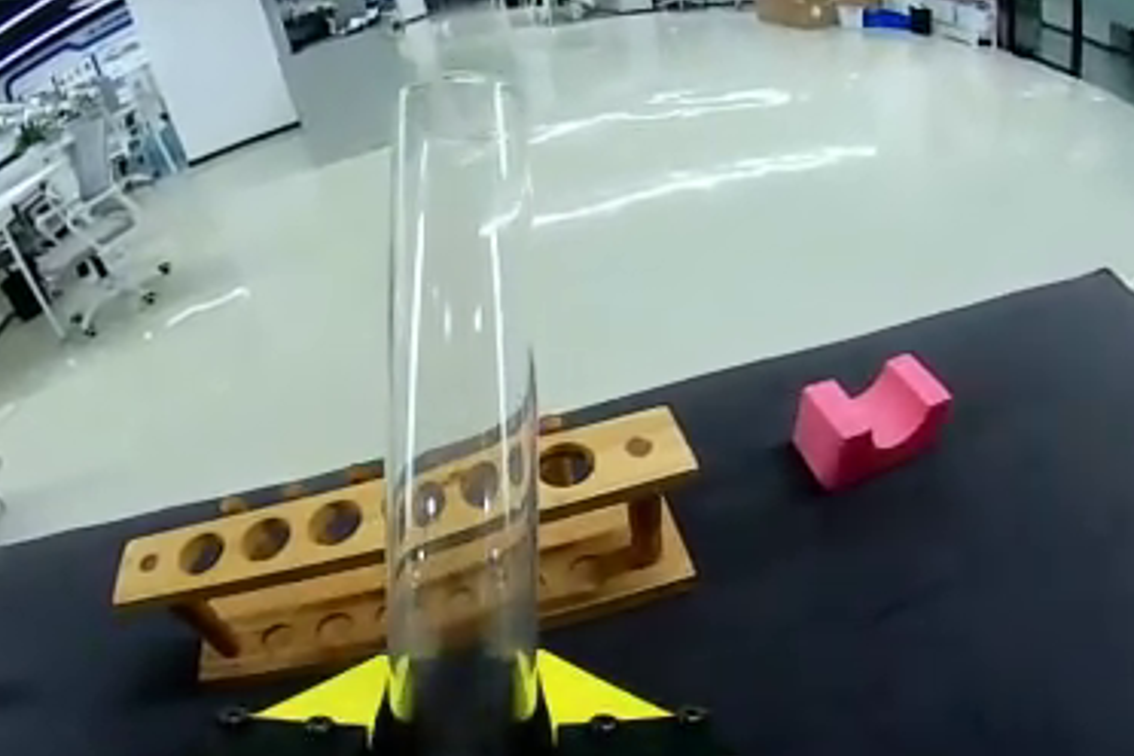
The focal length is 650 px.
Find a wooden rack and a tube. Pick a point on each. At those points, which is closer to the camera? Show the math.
Wooden rack: pixel (227, 577), depth: about 22.8 cm
Tube: pixel (455, 586), depth: about 10.3 cm
Compare the depths: 10.3 < 22.8
Answer: tube
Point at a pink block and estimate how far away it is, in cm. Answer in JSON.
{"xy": [876, 431], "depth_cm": 28.5}
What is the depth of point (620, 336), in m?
1.765
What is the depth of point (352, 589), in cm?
29.6
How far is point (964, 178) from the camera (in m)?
2.140
